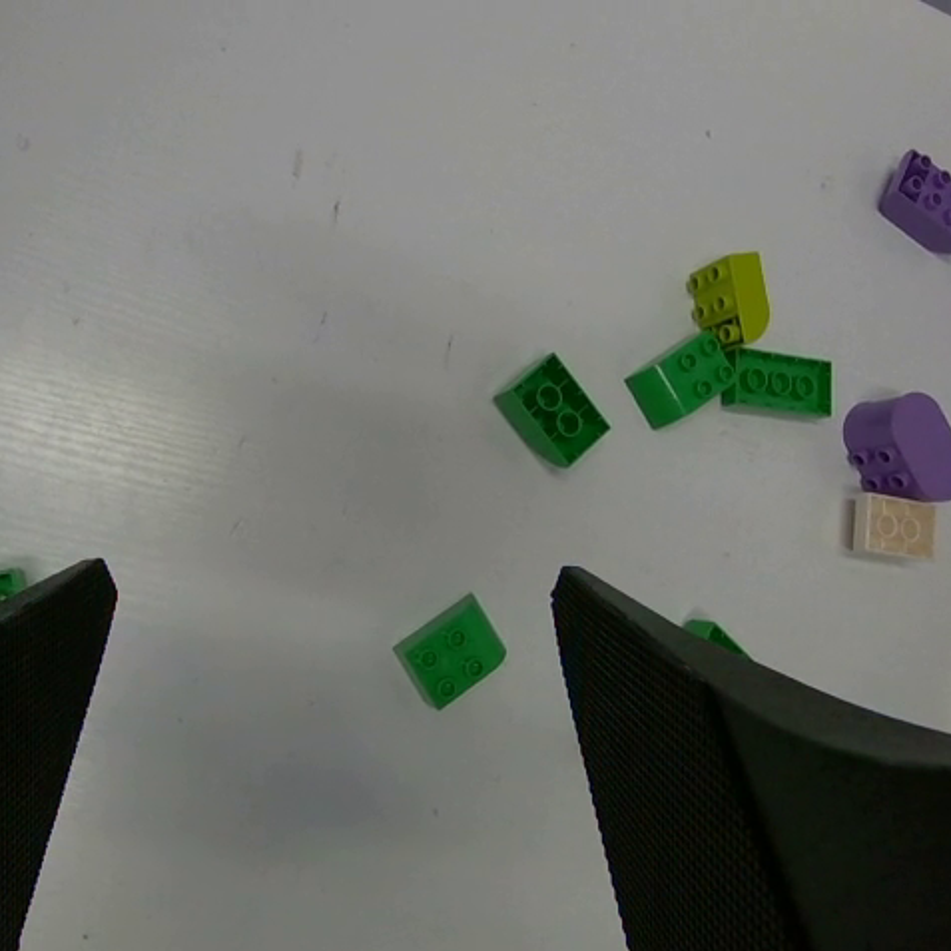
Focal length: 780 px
**Question:** Imagine someone sliding the purple rounded brick at 906,449 over to the stray green brick at 453,652. Right or left, in the image?
A: left
B: right
**Answer:** A

**Question:** What vertical direction in the picture is the purple rounded brick at 906,449 from the stray green brick at 453,652, up or down?
A: down
B: up
**Answer:** B

**Question:** Is the stray green brick at 453,652 wider than 2 cm across?
A: Yes
B: No
**Answer:** A

